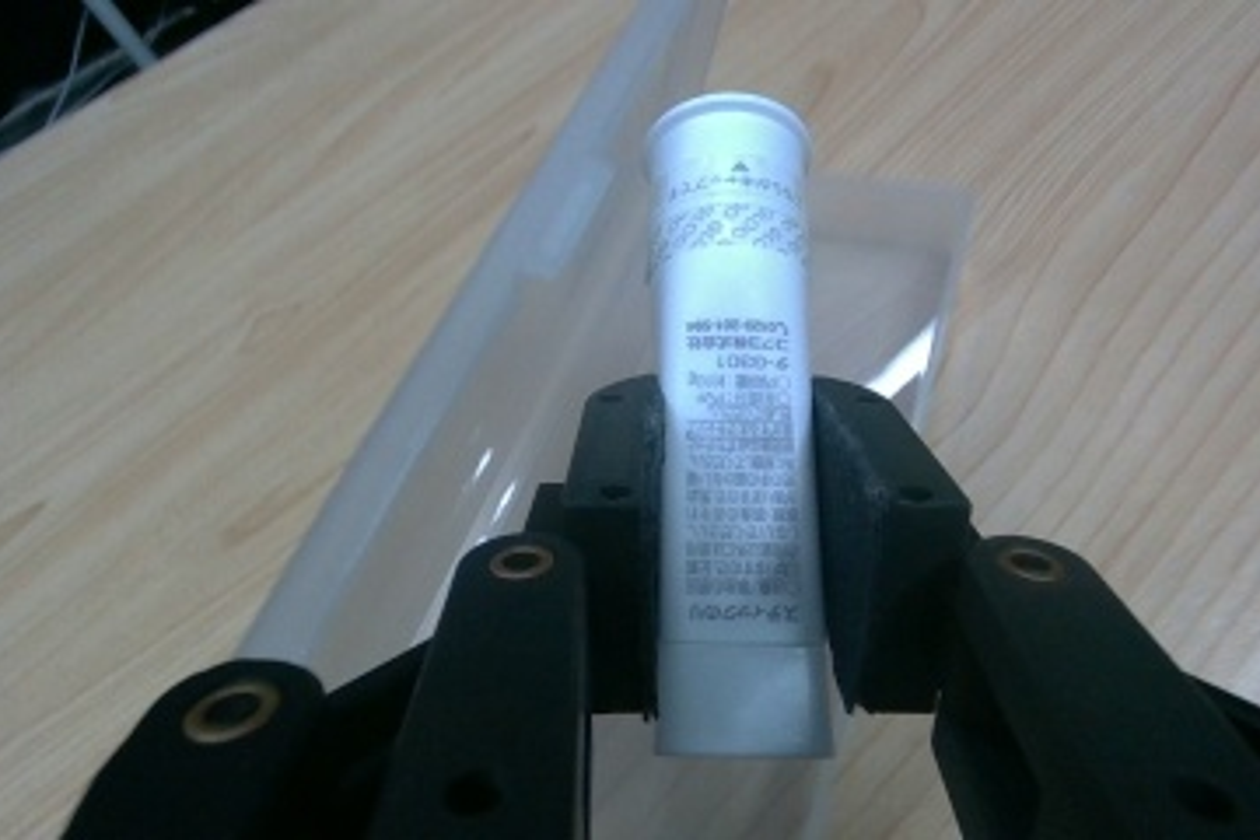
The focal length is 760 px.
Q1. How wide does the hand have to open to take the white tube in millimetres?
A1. 19 millimetres

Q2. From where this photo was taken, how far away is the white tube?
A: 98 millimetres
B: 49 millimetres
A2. A

